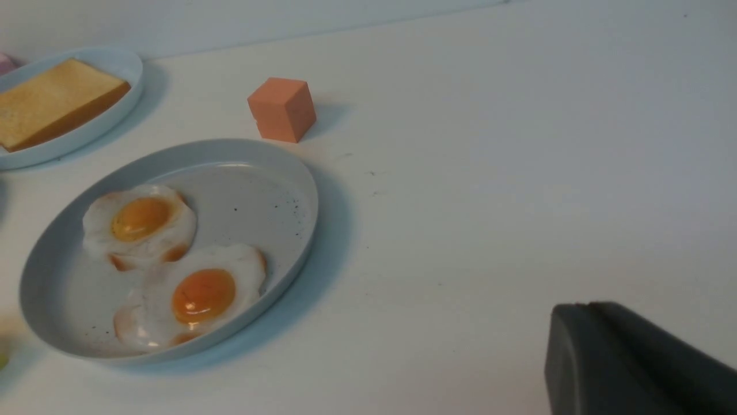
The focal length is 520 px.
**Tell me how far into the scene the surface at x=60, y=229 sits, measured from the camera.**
It's roughly 370 mm from the lens.

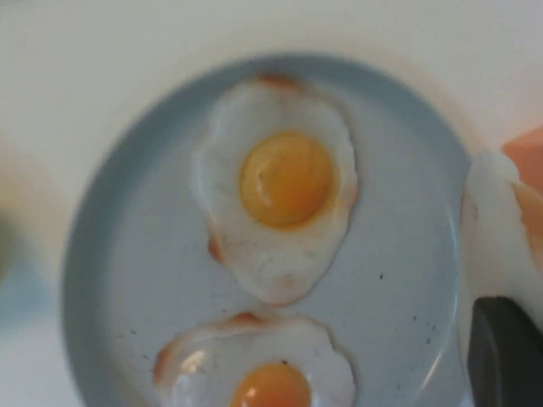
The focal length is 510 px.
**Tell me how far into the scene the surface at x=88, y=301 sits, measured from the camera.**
It's roughly 226 mm from the lens.

